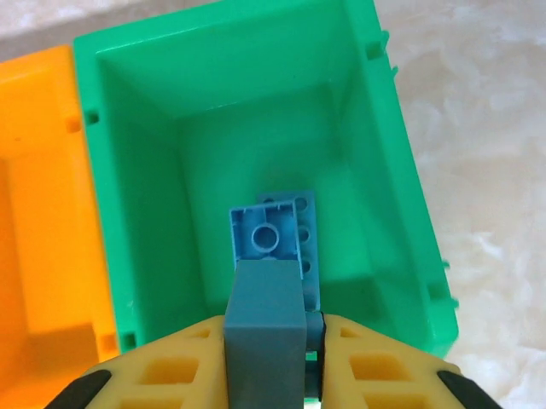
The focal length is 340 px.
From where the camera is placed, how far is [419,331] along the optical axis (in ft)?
0.415

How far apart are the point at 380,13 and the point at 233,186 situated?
137 mm

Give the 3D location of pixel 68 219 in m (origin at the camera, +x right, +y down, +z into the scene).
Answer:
(-0.132, 0.007, 0.215)

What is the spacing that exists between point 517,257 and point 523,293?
0.78 inches

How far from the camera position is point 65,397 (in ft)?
0.182

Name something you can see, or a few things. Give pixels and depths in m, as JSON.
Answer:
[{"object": "blue plastic brick", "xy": [264, 328], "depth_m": 0.071}, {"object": "lighter blue brick", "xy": [286, 230], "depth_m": 0.159}]

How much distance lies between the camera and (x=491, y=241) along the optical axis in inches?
7.36

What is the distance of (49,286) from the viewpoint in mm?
214

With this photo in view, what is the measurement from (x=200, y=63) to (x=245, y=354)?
0.435 feet

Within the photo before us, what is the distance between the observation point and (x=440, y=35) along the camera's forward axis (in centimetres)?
19.6

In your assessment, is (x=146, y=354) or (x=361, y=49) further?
(x=361, y=49)

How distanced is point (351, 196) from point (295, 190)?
0.037 metres

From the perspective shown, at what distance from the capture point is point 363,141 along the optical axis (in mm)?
149

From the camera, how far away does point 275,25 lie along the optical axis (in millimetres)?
137

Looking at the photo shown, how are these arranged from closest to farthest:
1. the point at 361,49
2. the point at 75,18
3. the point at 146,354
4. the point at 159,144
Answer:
the point at 146,354 < the point at 361,49 < the point at 159,144 < the point at 75,18

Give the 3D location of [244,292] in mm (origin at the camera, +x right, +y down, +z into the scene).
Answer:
(-7, 21, 84)

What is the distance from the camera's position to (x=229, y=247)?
201 mm

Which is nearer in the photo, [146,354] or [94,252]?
[146,354]
